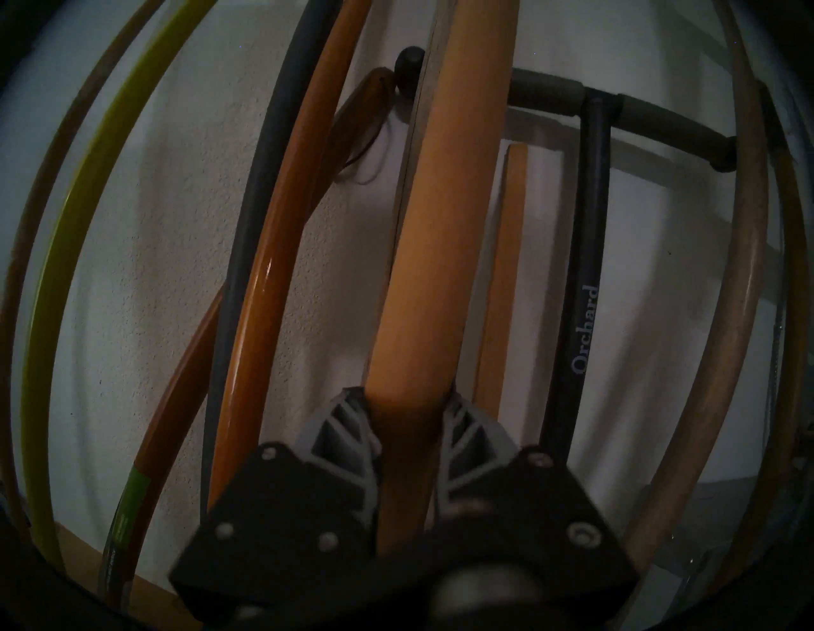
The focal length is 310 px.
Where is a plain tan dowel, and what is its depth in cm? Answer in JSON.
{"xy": [441, 243], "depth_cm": 10.0}
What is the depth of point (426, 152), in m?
0.103
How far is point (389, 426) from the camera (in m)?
0.101
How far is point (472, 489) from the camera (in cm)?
6.4
